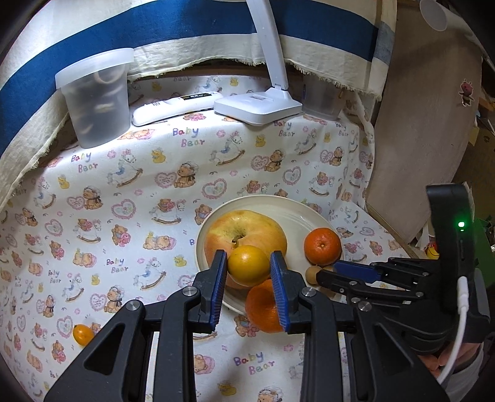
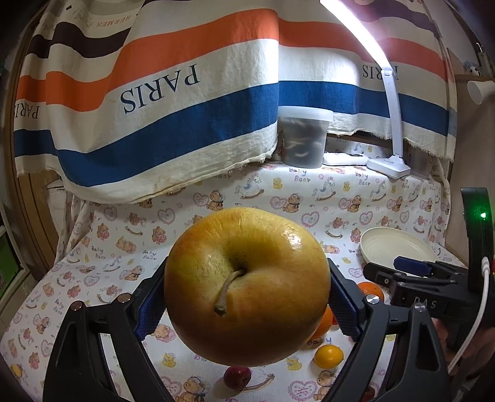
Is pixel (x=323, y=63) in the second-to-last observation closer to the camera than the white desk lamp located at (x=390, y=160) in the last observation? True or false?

True.

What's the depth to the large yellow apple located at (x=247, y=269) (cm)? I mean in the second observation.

7.4

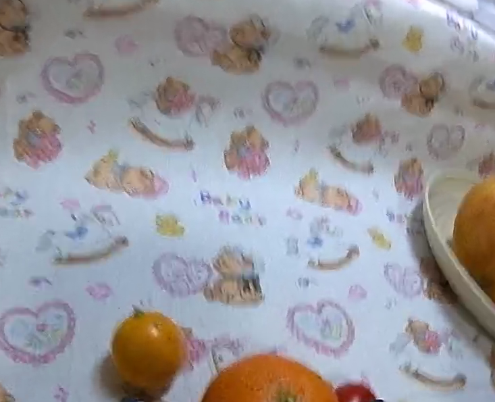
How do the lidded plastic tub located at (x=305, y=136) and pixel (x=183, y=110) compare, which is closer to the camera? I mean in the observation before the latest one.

pixel (x=183, y=110)

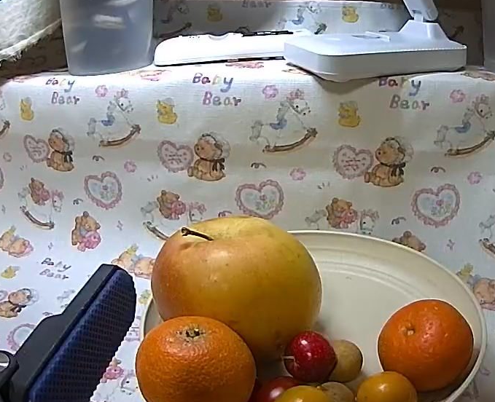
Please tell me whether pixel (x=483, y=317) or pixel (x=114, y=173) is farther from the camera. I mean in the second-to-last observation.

pixel (x=114, y=173)

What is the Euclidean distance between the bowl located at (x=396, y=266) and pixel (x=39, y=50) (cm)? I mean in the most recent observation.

37.0

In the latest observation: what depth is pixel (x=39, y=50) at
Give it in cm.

38.4

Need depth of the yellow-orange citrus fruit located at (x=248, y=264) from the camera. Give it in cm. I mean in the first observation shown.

10.9

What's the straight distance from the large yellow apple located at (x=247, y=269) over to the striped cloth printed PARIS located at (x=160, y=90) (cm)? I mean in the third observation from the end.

27.4

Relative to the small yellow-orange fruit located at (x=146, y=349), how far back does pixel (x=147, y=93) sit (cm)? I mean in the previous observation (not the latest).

10.2

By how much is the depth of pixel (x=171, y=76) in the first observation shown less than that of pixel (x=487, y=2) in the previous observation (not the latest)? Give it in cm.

10.1

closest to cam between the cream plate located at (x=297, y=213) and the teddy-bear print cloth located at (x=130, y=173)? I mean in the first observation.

teddy-bear print cloth

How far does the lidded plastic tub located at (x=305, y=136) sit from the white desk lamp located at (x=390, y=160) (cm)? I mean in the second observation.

24.9

